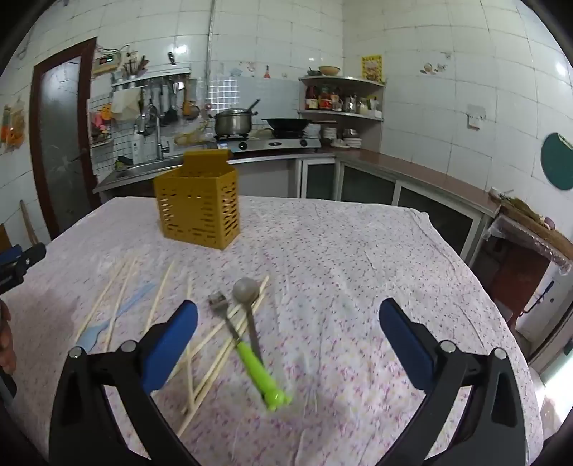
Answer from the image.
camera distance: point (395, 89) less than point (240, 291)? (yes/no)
no
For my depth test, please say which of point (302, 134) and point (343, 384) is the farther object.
In this photo, of point (302, 134) and point (343, 384), the more distant one is point (302, 134).
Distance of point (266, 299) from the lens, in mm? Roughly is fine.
Point (266, 299) is at a depth of 285 millimetres.
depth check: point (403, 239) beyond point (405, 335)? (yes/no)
yes
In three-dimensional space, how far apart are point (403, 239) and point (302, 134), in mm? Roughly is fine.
Point (403, 239) and point (302, 134) sit about 1269 millimetres from each other.
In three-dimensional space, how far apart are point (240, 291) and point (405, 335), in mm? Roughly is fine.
Going straight from point (240, 291) to point (405, 335) covers 253 millimetres.
